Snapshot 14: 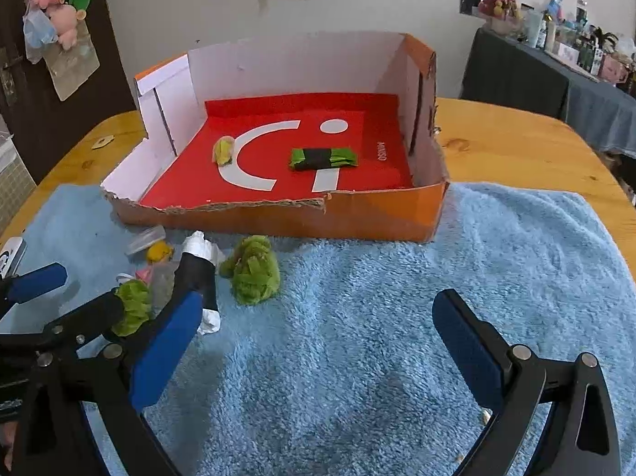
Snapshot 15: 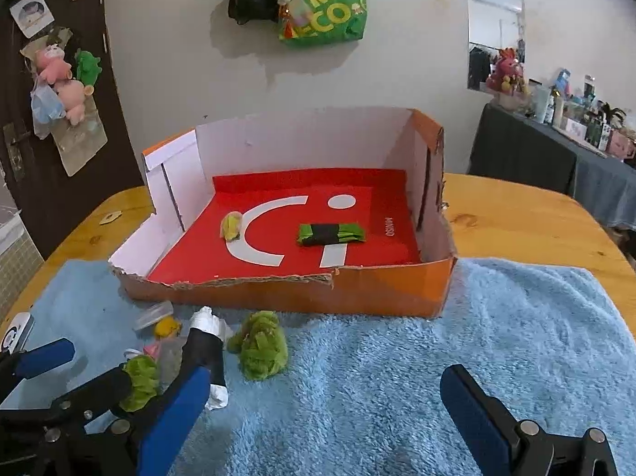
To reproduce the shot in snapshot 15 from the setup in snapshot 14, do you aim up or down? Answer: up
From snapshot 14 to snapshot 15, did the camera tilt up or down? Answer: up
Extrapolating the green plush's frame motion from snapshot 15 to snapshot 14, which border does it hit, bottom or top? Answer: top
